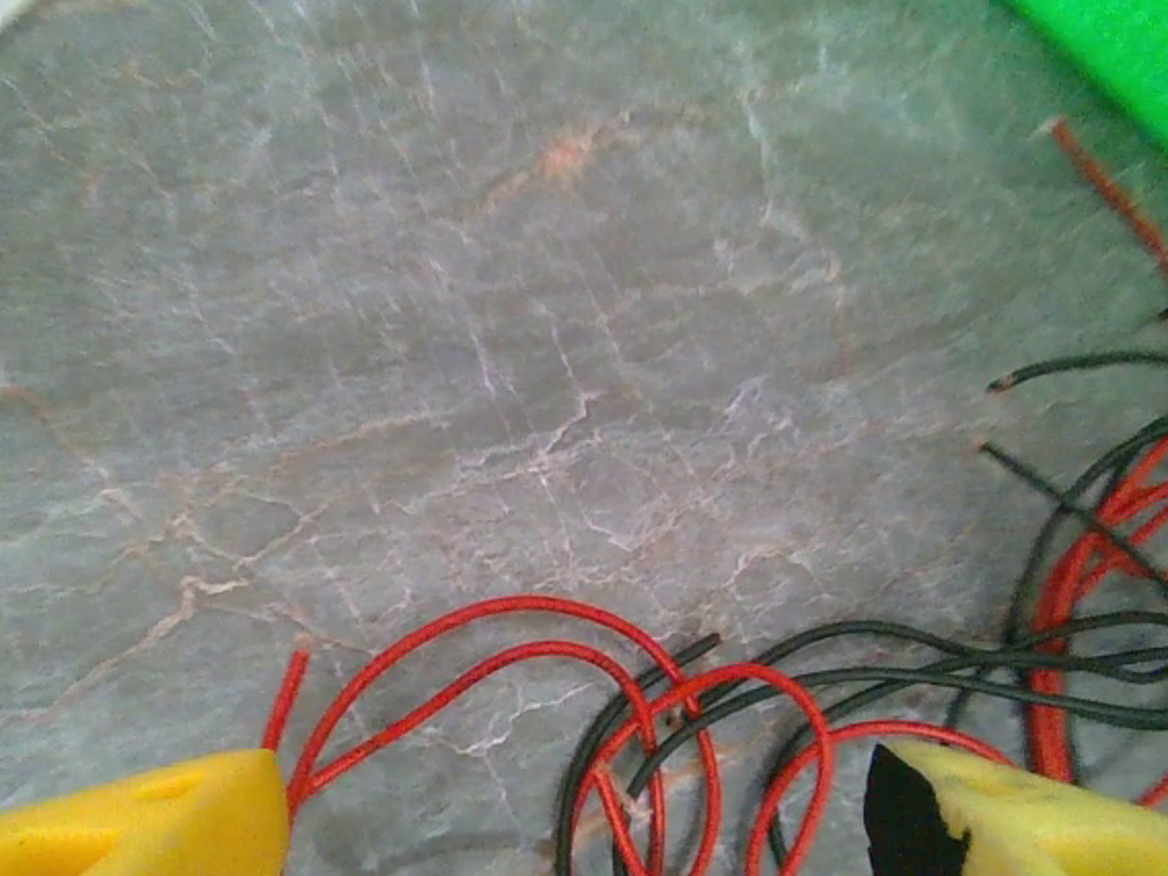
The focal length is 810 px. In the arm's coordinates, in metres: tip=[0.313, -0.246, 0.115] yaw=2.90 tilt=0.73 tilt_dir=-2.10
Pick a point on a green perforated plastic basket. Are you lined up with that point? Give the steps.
Green perforated plastic basket: at (1152, 48)
Where the gripper would land if lowered straight down: (470, 737)
Offset right in the picture: about 0.200 m
Offset up in the picture: about 0.199 m
Picture right, in the arm's axes = (cos(yaw), sin(yaw)) = (cos(2.90), sin(2.90)) = (-0.971, 0.239)
Picture up, in the arm's axes = (-sin(yaw), cos(yaw)) = (-0.239, -0.971)
Move = offset right * picture right + offset up * picture up = 0.200 * (-0.971, 0.239) + 0.199 * (-0.239, -0.971) = (-0.242, -0.145) m
New position = tip + move = (0.313, -0.246) + (-0.242, -0.145) = (0.071, -0.391) m
Length of the move = sqrt((-0.242)^2 + (-0.145)^2) = 0.282 m
Lined up (within 0.02 m)? 0.282 >= 0.02, so no
